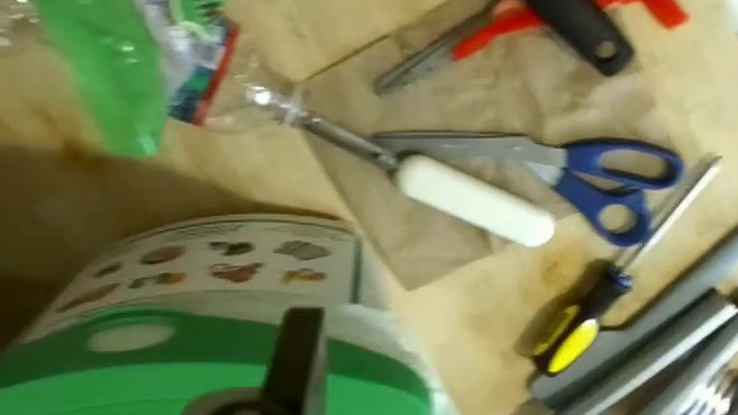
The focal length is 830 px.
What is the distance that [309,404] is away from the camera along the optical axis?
0.431 feet

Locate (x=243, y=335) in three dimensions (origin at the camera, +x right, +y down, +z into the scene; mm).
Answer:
(-58, 60, 381)

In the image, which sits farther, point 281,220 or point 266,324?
point 281,220

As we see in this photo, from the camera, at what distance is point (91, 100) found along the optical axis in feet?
1.04

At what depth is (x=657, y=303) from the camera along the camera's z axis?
1.940ft

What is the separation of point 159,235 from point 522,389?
11.75 inches

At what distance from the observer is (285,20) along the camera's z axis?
1.677ft

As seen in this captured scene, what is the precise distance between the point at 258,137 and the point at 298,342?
41.6 centimetres

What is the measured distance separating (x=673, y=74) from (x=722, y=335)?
0.20m

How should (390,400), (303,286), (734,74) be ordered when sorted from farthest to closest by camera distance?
1. (734,74)
2. (303,286)
3. (390,400)

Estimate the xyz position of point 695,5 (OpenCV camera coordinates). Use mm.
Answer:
(195, -120, 496)

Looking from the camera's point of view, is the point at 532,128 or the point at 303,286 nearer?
the point at 303,286

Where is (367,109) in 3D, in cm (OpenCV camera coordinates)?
(-0.1, -6.2, 53.4)

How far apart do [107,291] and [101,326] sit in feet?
0.30

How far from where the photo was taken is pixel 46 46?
0.52 meters

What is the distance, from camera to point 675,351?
0.59 metres

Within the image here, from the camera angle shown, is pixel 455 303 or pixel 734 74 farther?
pixel 455 303

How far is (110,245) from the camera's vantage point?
1.912ft

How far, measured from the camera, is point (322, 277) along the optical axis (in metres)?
0.48

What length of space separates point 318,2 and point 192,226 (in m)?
0.17

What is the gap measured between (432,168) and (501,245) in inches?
3.24

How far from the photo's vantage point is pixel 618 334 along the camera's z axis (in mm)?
600

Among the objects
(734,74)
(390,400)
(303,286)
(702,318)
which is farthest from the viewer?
(702,318)
